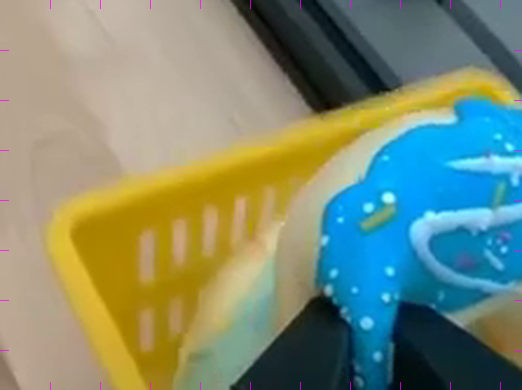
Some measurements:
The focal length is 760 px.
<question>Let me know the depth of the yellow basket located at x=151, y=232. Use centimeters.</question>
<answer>About 14.2cm.</answer>
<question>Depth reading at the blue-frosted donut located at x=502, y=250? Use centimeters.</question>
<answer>About 10.8cm.</answer>
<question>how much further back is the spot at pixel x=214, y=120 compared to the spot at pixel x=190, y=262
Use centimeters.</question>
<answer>About 7.7cm.</answer>
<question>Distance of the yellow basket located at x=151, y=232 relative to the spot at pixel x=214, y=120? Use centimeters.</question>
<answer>About 9.0cm.</answer>
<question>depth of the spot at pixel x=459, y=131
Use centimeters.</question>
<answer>About 11.5cm.</answer>
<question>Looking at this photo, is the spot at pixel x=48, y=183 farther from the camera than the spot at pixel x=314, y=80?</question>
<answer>No.</answer>
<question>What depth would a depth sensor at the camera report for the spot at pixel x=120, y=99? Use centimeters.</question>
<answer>About 22.4cm.</answer>
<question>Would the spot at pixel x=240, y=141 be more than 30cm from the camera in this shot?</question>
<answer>No.</answer>
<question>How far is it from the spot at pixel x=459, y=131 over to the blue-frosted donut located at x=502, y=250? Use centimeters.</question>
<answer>About 2.0cm.</answer>
